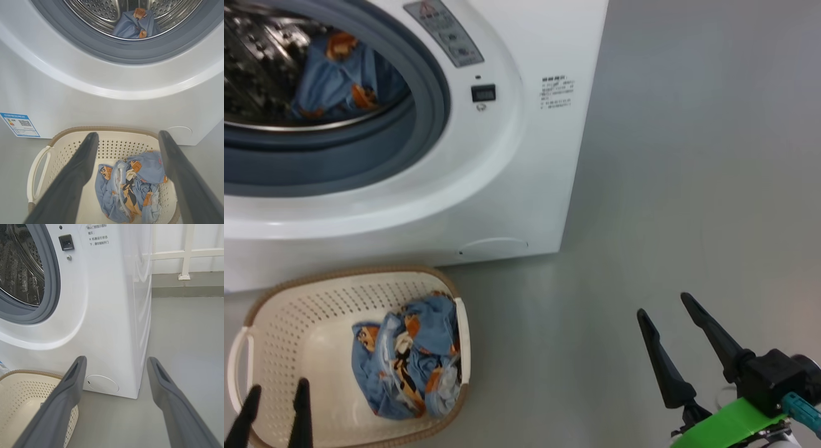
how much behind the surface at (218, 78) is the clothes @ (129, 183) About 3.8 inches
Seen from the camera, which is farther off, the blue label @ (19, 124) or the surface at (51, 164)? The blue label @ (19, 124)
Estimate how far the clothes @ (129, 183) lies from the blue label @ (19, 124) in the physical scene. About 12.8 inches
Along the viewing direction, how far away is the surface at (161, 60)? About 11.2 inches
which one closer to camera, the surface at (63, 150) or the surface at (132, 93)? The surface at (132, 93)
How far does the surface at (12, 161) lie from the point of view of this shot? About 18.6 inches
How far apart are the surface at (215, 83) and the surface at (63, 150) in real space, point to point? About 15.2 inches
